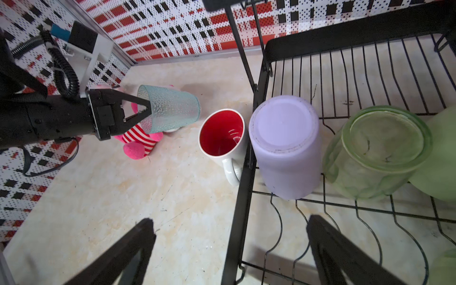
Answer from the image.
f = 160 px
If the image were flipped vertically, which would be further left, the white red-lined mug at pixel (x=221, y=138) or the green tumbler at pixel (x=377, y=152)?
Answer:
the white red-lined mug
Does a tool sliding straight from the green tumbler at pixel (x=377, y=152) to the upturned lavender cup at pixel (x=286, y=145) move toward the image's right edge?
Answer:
no
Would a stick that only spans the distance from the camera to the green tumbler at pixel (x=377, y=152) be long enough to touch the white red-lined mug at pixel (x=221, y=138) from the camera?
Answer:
no
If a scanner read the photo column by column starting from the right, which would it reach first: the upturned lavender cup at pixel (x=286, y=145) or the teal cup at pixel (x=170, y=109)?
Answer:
the upturned lavender cup
